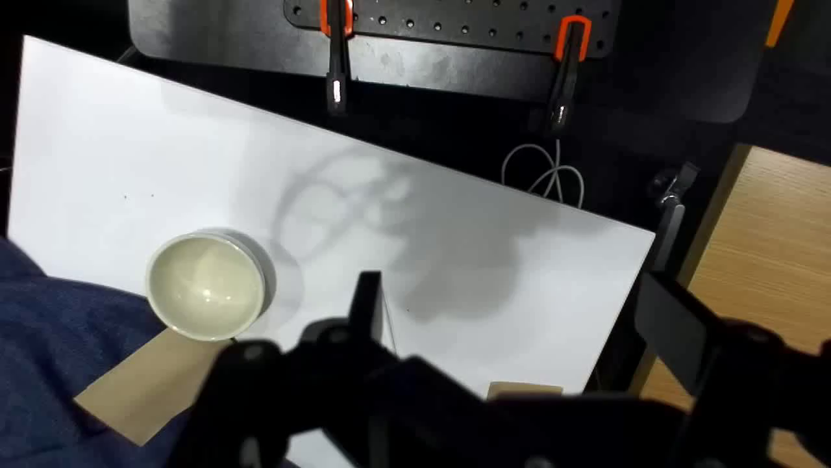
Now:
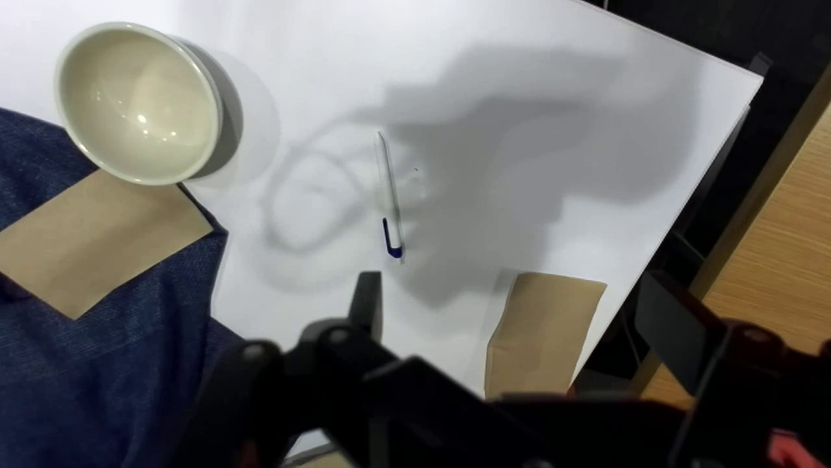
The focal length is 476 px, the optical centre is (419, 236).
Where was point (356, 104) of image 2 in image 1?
[361, 265]
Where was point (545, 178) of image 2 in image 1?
[506, 308]
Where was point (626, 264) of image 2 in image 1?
[578, 368]
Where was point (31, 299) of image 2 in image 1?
[108, 431]
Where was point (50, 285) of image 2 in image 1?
[125, 419]
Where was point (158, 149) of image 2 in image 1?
[214, 309]
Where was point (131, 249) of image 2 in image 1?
[187, 384]
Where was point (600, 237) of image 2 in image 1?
[554, 349]
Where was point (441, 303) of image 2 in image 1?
hidden
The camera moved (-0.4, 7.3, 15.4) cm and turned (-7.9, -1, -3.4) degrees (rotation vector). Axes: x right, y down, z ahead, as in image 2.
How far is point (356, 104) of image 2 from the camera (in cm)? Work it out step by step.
In image 1: (361, 265)
Lens distortion: small
With the camera's turn undone = (361, 265) rotated by (7.9, 1, 3.4) degrees = (370, 196)
Disparity in y = 196 - 104 = 92 px
Pixels from centre = 196 - 236 = -40 px
Depth = (focal length * move down - pixels from centre * move ahead) / disparity = (476 * 7.3 - (-40) * 15.4) / 92 = (3474.8 - (-616)) / 92 = 4090.8 / 92 = 44.5 cm
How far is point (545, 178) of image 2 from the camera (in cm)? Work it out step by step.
In image 1: (506, 308)
Lens distortion: small
With the camera's turn undone = (506, 308) rotated by (7.9, 1, 3.4) degrees = (511, 247)
Disparity in y = 247 - 178 = 69 px
Pixels from centre = 247 - 236 = 11 px
Depth = (focal length * move down - pixels from centre * move ahead) / disparity = (476 * 7.3 - 11 * 15.4) / 69 = (3474.8 - 169.4) / 69 = 3305.4 / 69 = 47.9 cm
